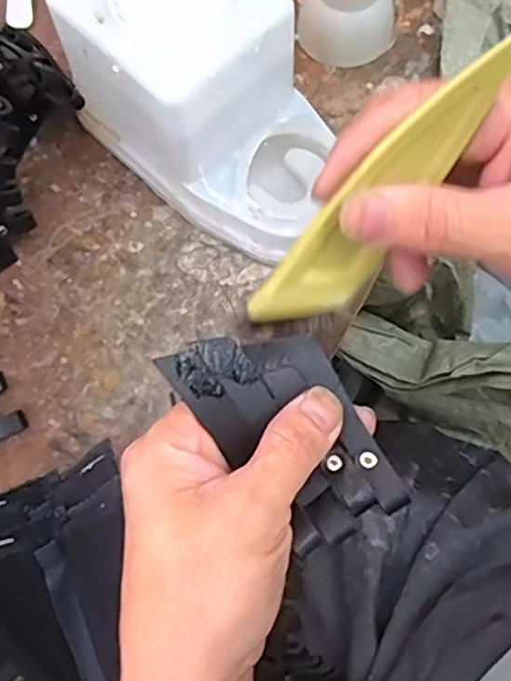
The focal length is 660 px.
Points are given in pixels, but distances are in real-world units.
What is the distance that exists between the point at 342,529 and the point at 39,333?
25.7 centimetres

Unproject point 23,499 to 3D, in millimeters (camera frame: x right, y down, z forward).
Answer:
(-127, 87, 365)

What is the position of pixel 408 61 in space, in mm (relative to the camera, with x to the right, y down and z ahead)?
(114, -207, 483)

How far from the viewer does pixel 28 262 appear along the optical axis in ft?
1.439

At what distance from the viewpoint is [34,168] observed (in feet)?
1.508

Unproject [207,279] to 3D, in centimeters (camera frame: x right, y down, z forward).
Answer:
(-3.2, -4.0, 43.4)

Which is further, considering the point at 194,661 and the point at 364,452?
the point at 364,452

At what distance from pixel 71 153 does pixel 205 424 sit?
0.294m

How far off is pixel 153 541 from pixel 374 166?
14.4 centimetres

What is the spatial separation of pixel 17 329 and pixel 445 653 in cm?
32.8

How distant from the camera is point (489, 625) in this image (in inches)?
15.26

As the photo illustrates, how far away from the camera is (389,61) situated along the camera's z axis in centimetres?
48.4

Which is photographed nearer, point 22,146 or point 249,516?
point 249,516

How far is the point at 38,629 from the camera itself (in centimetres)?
35.7

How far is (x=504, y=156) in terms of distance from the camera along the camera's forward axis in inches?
8.42

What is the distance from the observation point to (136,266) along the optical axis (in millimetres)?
437

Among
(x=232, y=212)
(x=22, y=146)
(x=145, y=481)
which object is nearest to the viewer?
(x=145, y=481)

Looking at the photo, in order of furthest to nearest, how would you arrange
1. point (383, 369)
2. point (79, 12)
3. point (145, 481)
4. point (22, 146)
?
point (383, 369) > point (22, 146) > point (79, 12) > point (145, 481)

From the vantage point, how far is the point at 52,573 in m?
0.366

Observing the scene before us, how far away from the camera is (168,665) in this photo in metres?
0.209

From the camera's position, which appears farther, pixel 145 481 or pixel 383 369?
pixel 383 369

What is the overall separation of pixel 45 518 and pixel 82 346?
0.366 ft

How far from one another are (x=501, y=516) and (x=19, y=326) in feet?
1.231
